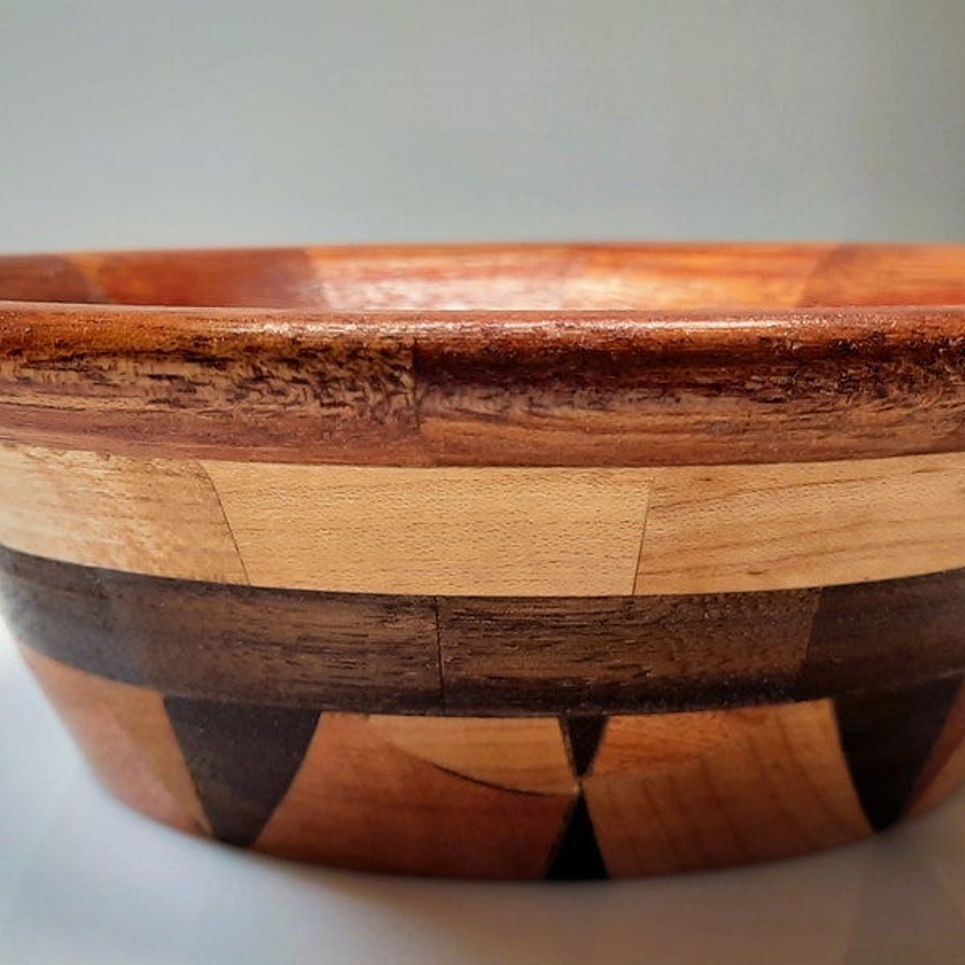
more distant: the dark brown wood strip at (240,759) or the pale tan wood block at (436,529) - The dark brown wood strip.
the dark wood segment at (623,652) z-depth - 0.223 m.
point-to-point distance the dark brown wood strip at (240,759)–the pale tan wood block at (436,529) - 0.059 m.
camera range to the point at (151,648) - 0.236 m.
the point at (526,714) camera depth - 0.229 m.
camera-to-point at (853,533) distance - 0.214 m.
